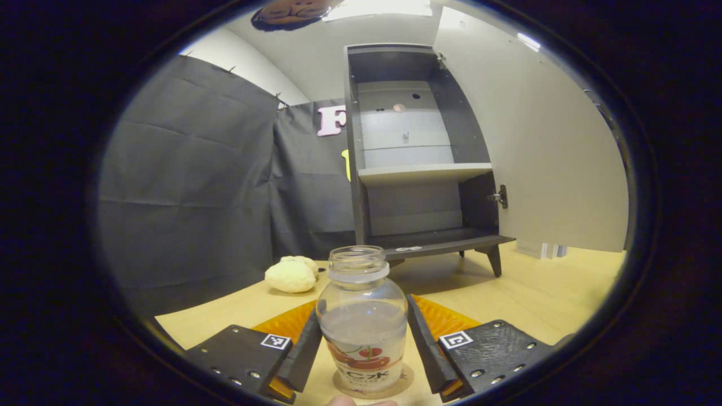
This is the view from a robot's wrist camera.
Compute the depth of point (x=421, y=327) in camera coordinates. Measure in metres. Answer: About 0.082 metres
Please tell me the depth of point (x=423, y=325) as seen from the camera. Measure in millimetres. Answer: About 84 millimetres
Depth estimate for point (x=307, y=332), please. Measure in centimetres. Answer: About 8.1 centimetres
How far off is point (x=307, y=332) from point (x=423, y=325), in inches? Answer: About 2.8 inches
